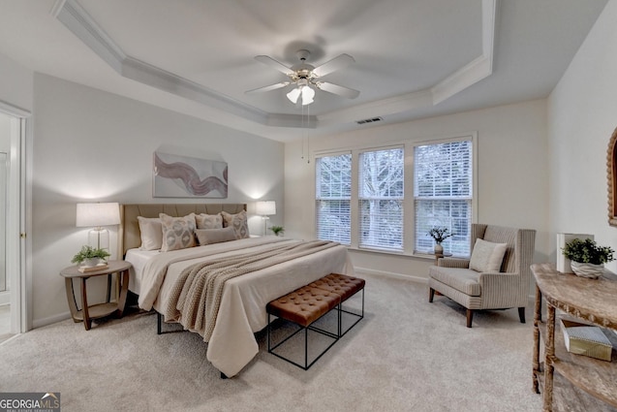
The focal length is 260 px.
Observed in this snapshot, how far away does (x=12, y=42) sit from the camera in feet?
7.44

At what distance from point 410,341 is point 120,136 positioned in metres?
4.23

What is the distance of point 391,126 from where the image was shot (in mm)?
4618

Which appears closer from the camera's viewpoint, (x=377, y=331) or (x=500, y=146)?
(x=377, y=331)

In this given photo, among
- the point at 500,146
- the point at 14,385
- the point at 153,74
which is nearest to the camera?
the point at 14,385

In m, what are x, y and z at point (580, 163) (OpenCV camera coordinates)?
(2.57, -0.40, 2.43)

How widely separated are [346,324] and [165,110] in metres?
3.89

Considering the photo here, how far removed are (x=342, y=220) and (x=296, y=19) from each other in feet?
12.1

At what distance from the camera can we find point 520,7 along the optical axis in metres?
1.91

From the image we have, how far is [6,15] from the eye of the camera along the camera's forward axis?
6.44ft

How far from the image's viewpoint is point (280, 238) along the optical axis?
411 centimetres

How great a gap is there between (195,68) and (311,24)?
1.56 meters

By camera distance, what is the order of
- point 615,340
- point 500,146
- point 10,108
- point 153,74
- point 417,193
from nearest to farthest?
1. point 615,340
2. point 10,108
3. point 153,74
4. point 500,146
5. point 417,193

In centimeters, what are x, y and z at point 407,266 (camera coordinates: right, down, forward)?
(171, 104, 446)

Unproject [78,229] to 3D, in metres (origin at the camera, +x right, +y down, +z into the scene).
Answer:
(-2.72, 0.28, 3.06)

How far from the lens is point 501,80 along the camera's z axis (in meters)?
2.99

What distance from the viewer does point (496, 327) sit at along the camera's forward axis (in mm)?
2794

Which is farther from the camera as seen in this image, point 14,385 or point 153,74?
point 153,74

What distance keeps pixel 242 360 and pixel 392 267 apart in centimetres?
332

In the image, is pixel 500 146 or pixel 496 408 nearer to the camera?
pixel 496 408

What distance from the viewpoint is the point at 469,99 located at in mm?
3501

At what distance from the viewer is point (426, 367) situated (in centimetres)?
212

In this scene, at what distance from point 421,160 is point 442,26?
2.32 meters
